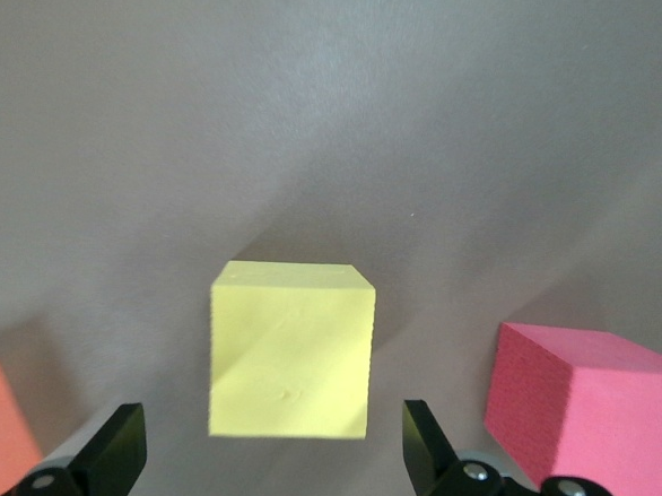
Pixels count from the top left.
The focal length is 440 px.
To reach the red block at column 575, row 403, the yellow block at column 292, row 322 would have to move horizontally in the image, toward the right.
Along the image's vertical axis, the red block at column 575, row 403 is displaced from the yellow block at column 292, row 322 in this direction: down.
